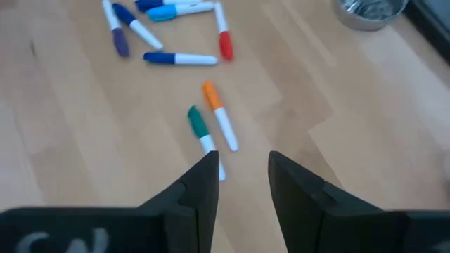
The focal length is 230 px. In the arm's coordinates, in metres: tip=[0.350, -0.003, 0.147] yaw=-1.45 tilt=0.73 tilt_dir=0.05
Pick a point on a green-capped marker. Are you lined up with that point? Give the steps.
Green-capped marker: at (194, 116)
Spot straight below the gripper: (225, 192)
Gap right in the picture: about -0.035 m
Gap up in the picture: about 0.082 m
Picture right, in the arm's axes = (cos(yaw), sin(yaw)) = (cos(-1.45), sin(-1.45)) = (0.121, -0.993)
Picture up, in the arm's axes = (-sin(yaw), cos(yaw)) = (0.993, 0.121)
Move = gap right * picture right + gap up * picture up = -0.035 * (0.121, -0.993) + 0.082 * (0.993, 0.121) = (0.077, 0.045) m
New position = tip + move = (0.350, -0.003) + (0.077, 0.045) = (0.427, 0.042) m
Distance to move = sqrt(0.077^2 + 0.045^2) = 0.089 m
Lined up (within 0.02 m)? 0.089 >= 0.02, so no
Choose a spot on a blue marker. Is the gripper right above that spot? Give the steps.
Blue marker: at (162, 58)
Spot straight below the gripper: (225, 192)
Gap right in the picture: about -0.077 m
Gap up in the picture: about 0.152 m
Picture right, in the arm's axes = (cos(yaw), sin(yaw)) = (cos(-1.45), sin(-1.45)) = (0.121, -0.993)
Picture up, in the arm's axes = (-sin(yaw), cos(yaw)) = (0.993, 0.121)
Move = gap right * picture right + gap up * picture up = -0.077 * (0.121, -0.993) + 0.152 * (0.993, 0.121) = (0.142, 0.095) m
New position = tip + move = (0.350, -0.003) + (0.142, 0.095) = (0.492, 0.092) m
Distance to move = sqrt(0.142^2 + 0.095^2) = 0.171 m
Lined up (within 0.02 m)? 0.171 >= 0.02, so no
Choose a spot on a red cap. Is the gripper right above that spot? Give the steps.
Red cap: at (226, 44)
Spot straight below the gripper: (225, 192)
Gap right in the picture: about 0.000 m
Gap up in the picture: about 0.178 m
Picture right, in the arm's axes = (cos(yaw), sin(yaw)) = (cos(-1.45), sin(-1.45)) = (0.121, -0.993)
Picture up, in the arm's axes = (-sin(yaw), cos(yaw)) = (0.993, 0.121)
Move = gap right * picture right + gap up * picture up = 0.000 * (0.121, -0.993) + 0.178 * (0.993, 0.121) = (0.177, 0.022) m
New position = tip + move = (0.350, -0.003) + (0.177, 0.022) = (0.527, 0.019) m
Distance to move = sqrt(0.177^2 + 0.022^2) = 0.178 m
Lined up (within 0.02 m)? 0.178 >= 0.02, so no
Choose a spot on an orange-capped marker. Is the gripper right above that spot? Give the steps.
Orange-capped marker: at (211, 97)
Spot straight below the gripper: (225, 192)
Gap right in the picture: about -0.016 m
Gap up in the picture: about 0.106 m
Picture right, in the arm's axes = (cos(yaw), sin(yaw)) = (cos(-1.45), sin(-1.45)) = (0.121, -0.993)
Picture up, in the arm's axes = (-sin(yaw), cos(yaw)) = (0.993, 0.121)
Move = gap right * picture right + gap up * picture up = -0.016 * (0.121, -0.993) + 0.106 * (0.993, 0.121) = (0.103, 0.029) m
New position = tip + move = (0.350, -0.003) + (0.103, 0.029) = (0.453, 0.026) m
Distance to move = sqrt(0.103^2 + 0.029^2) = 0.107 m
Lined up (within 0.02 m)? 0.107 >= 0.02, so no
